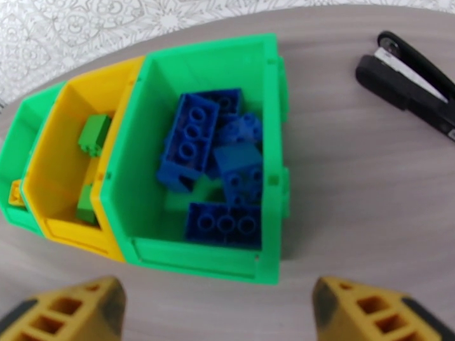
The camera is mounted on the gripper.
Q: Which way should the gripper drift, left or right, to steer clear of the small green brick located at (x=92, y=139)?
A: Right
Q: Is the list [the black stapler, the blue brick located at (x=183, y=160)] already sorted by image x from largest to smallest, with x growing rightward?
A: Yes
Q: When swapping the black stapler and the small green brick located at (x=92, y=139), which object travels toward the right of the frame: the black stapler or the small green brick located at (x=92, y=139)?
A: The small green brick
